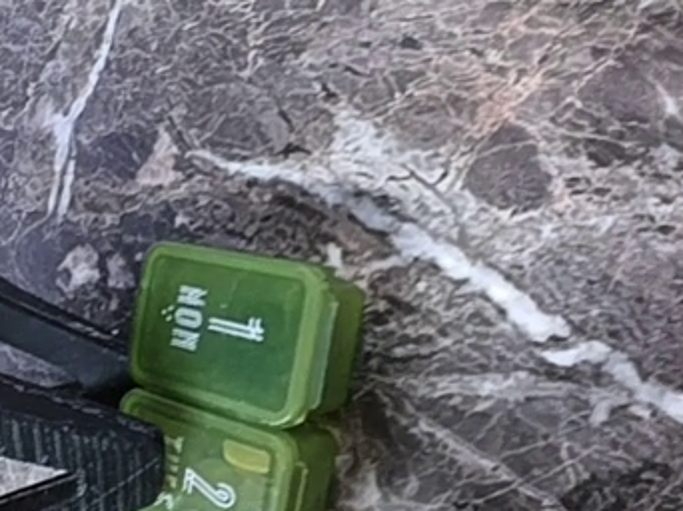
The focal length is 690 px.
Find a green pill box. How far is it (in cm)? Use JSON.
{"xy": [244, 338], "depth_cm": 11.8}
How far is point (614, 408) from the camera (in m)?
0.11
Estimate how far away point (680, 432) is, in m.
0.11
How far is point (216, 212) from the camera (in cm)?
15.4
